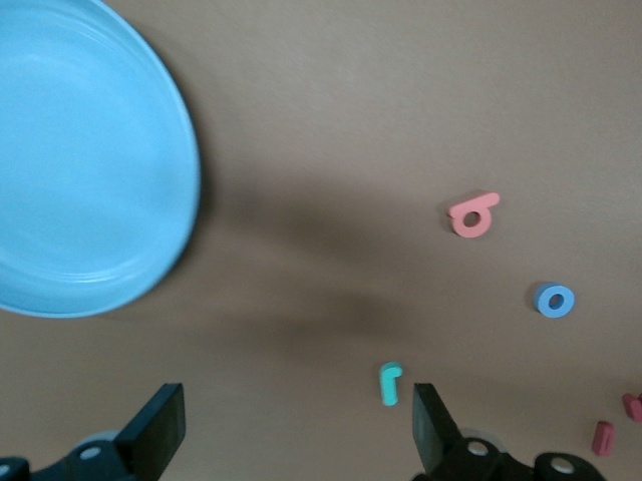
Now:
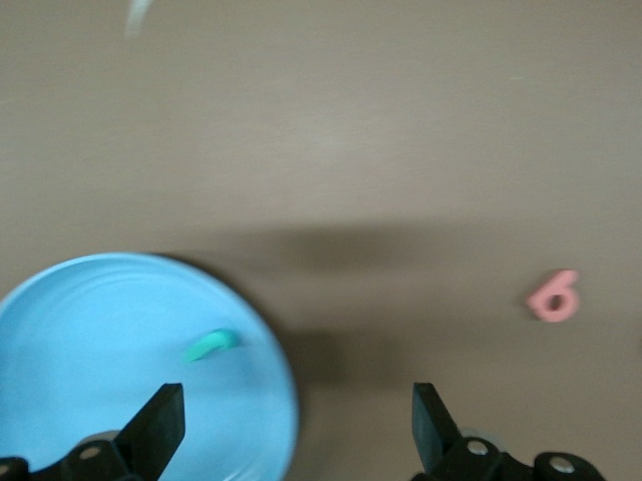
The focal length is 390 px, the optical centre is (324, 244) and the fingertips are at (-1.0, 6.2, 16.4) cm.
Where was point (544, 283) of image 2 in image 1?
[468, 198]
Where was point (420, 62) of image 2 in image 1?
out of view
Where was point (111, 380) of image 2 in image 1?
out of view
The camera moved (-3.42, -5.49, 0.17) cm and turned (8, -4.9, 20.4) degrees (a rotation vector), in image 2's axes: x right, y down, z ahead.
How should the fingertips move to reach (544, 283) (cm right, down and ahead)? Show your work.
Match in image 1: (468, 198)
Lens distortion: small
Corrected for the turn = (468, 198) rotated by (-8, 4.9, -20.4) degrees = (488, 197)
Disparity in y = 197 - 283 = -86 px
Pixels from centre = 197 - 244 = -47 px
Depth = (focal length * move down - pixels from centre * move ahead) / disparity = (390 * (-5.49) - (-47) * 0.17) / (-86) = (-2141.1 - (-7.99)) / (-86) = -2133.11 / (-86) = 24.8 cm
Right of the camera = (x - centre x) * depth / focal length = (544 - 324) * 24.8 / 390 = 14.0 cm
Down from the camera = (y - centre y) * depth / focal length = (283 - 244) * 24.8 / 390 = 2.5 cm
From the fingertips = (right, down, depth) - fingertips = (14.0, 2.5, 24.8) - (-1.0, 6.2, 16.4) = (15.0, -3.7, 8.4) cm
Between the fingers? no
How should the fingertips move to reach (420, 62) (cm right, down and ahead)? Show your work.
Match in image 1: out of view, so can't triangulate
Depth by eye: about 22.9 cm
Right of the camera = (x - centre x) * depth / focal length = (420 - 324) * 22.9 / 390 = 5.6 cm
Down from the camera = (y - centre y) * depth / focal length = (62 - 244) * 22.9 / 390 = -10.7 cm
From the fingertips = (right, down, depth) - fingertips = (5.6, -10.7, 22.9) - (-1.0, 6.2, 16.4) = (6.6, -16.9, 6.5) cm
Between the fingers? no
